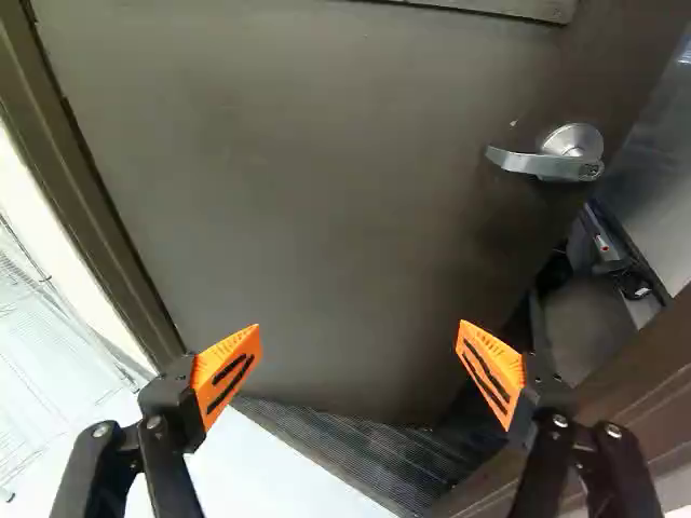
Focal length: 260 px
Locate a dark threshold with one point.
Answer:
column 379, row 449
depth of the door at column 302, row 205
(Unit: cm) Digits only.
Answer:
45.4
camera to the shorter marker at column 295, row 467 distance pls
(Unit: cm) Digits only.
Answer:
Not in this picture.
